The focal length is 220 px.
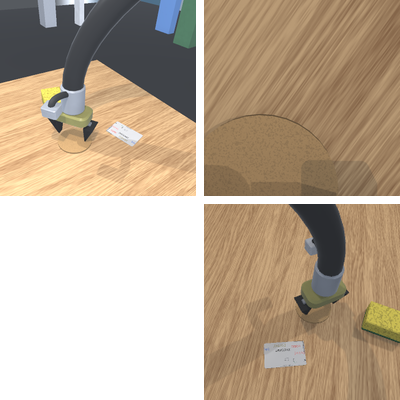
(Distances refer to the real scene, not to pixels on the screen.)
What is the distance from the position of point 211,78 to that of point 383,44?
9.6 centimetres

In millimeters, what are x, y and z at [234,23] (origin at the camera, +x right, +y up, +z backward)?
(-37, 40, -120)

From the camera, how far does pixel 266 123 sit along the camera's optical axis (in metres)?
0.12

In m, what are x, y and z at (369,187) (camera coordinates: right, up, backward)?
(0.039, -0.052, -0.130)

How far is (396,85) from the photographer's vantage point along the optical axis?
126mm

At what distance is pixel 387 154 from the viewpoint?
0.424 ft

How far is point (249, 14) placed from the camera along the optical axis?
0.12m

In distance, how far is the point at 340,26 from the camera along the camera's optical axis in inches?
4.81

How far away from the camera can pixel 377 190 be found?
0.429 feet

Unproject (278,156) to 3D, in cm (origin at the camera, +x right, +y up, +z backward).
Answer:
(-1.3, -3.2, -12.2)

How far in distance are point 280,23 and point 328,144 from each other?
7.2 centimetres

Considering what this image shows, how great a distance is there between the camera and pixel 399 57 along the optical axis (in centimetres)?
12.5

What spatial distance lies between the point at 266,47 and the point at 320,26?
0.102 ft

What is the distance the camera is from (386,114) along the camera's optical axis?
12.7 cm

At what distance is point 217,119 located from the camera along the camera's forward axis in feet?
0.41
